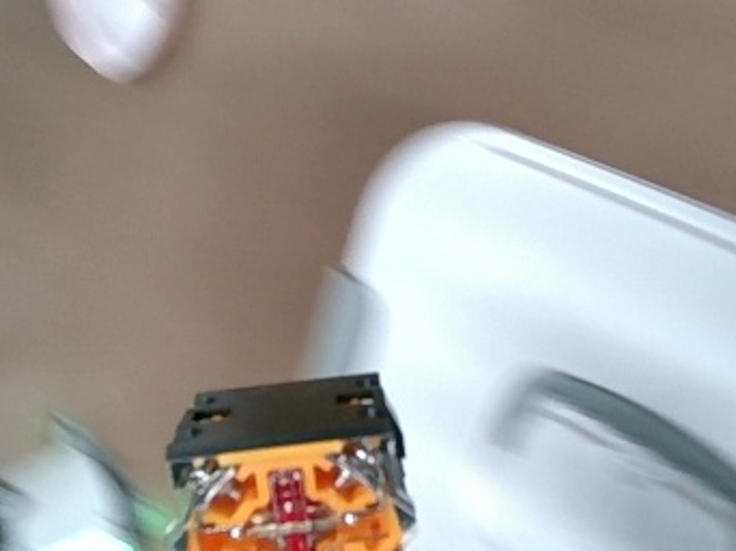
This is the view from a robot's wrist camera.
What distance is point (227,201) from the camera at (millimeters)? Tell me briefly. Looking through the camera, point (227,201) is about 707 millimeters away.
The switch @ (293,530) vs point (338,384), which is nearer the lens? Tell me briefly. Of the switch @ (293,530) and point (338,384), the camera is closer to the switch @ (293,530).
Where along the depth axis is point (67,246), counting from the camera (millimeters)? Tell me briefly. Point (67,246) has a depth from the camera of 897 millimeters.
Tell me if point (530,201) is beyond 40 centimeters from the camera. No.
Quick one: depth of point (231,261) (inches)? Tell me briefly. The camera sees point (231,261) at a depth of 28.0 inches.
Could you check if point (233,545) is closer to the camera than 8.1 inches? Yes.
